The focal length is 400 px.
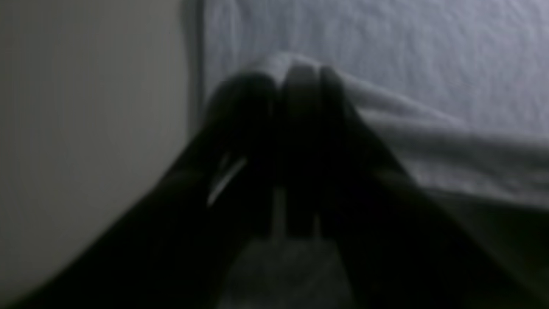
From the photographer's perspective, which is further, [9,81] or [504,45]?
[504,45]

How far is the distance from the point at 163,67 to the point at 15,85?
74mm

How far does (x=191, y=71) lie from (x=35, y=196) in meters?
0.100

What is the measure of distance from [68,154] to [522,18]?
0.339 metres

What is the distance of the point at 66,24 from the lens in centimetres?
22.5

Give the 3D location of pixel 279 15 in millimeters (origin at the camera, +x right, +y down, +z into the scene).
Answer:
(4, -92, 257)

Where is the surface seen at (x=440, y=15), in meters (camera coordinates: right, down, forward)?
(0.126, -0.105, 0.287)

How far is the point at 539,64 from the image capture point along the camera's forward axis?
294mm

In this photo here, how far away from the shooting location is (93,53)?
0.223 metres

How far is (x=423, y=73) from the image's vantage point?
268mm

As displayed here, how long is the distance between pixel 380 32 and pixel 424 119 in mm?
71

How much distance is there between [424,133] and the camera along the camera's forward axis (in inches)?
9.45

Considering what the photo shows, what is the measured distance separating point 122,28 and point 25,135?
3.04 inches

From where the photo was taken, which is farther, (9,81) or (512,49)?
(512,49)

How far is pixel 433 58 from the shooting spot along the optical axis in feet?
0.899

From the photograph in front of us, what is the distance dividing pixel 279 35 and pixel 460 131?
0.131 meters

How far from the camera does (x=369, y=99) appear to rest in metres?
0.244

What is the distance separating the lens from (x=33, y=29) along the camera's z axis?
220 millimetres

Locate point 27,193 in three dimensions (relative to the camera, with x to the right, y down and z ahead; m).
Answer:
(-0.116, 0.018, 0.198)

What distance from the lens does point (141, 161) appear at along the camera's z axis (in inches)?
8.36

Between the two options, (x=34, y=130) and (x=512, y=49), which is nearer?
(x=34, y=130)
